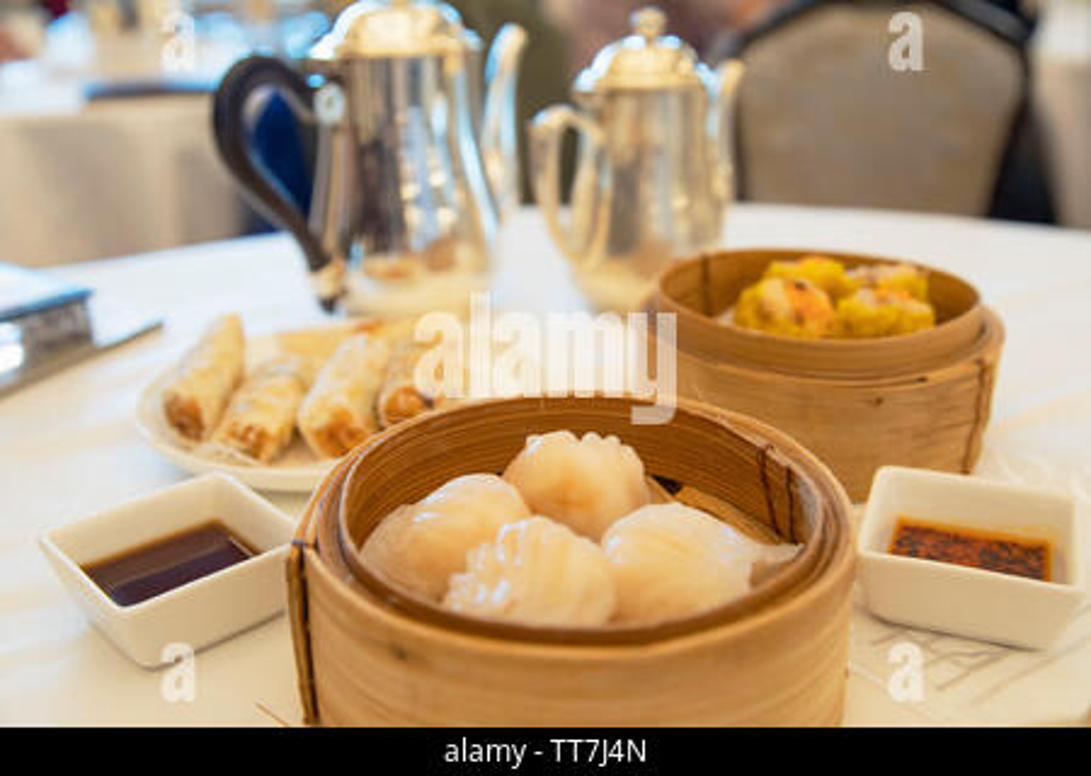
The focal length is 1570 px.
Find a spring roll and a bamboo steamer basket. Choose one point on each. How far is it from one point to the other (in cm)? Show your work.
Spring roll: pixel (207, 379), depth ~ 66.3 cm
Bamboo steamer basket: pixel (575, 665), depth ~ 41.7 cm
Gap in the image plane ~ 16.9 cm
Depth gap = 66.3 - 41.7 = 24.6 cm
Total distance = sqrt(gap in the image plane**2 + depth gap**2) = sqrt(16.9**2 + 24.6**2) = 29.8 cm
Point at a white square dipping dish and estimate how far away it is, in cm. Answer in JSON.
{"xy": [190, 600], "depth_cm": 50.3}
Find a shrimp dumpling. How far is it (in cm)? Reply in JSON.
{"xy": [680, 563], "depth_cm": 45.5}
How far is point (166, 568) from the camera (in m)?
0.54
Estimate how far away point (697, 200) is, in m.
0.78
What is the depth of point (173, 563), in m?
0.55
